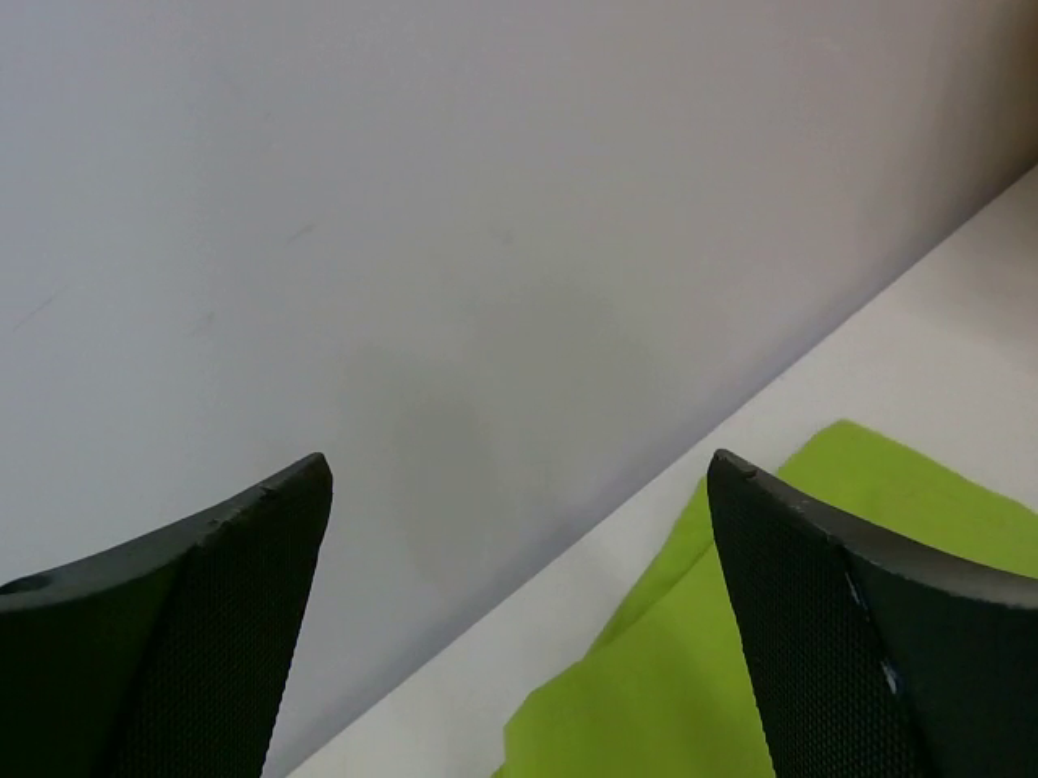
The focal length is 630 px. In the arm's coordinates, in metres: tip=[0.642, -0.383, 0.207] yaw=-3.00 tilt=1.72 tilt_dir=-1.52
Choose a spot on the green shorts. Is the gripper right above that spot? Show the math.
Green shorts: at (716, 666)
Where the gripper would land: (744, 729)
Gap right in the picture ≈ -0.005 m
Gap up in the picture ≈ 0.027 m
Picture right, in the arm's axes = (cos(yaw), sin(yaw)) = (cos(-3.00), sin(-3.00)) = (-0.990, -0.141)
Picture up, in the arm's axes = (-sin(yaw), cos(yaw)) = (0.141, -0.990)
Move = gap right * picture right + gap up * picture up = -0.005 * (-0.990, -0.141) + 0.027 * (0.141, -0.990) = (0.009, -0.026) m
Target = tip + move = (0.642, -0.383) + (0.009, -0.026) = (0.651, -0.409) m
Distance to move = sqrt(0.009^2 + (-0.026)^2) = 0.028 m
Lined up (within 0.02 m)? 0.028 >= 0.02, so no
